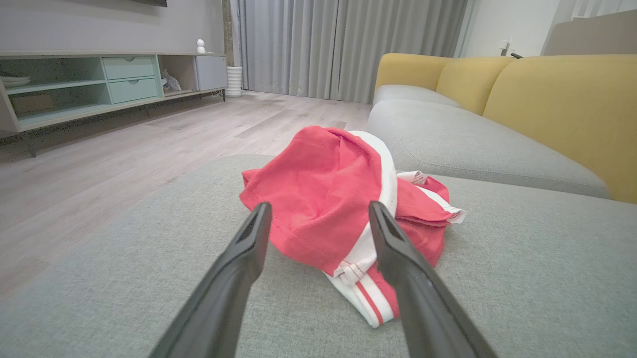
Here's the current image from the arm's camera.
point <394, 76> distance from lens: 2.6 m
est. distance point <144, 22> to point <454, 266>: 2.8 m
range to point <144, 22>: 2.0 m
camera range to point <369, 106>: 3.3 m
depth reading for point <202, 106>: 2.5 m
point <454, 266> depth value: 0.2 m
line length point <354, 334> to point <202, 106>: 2.8 m
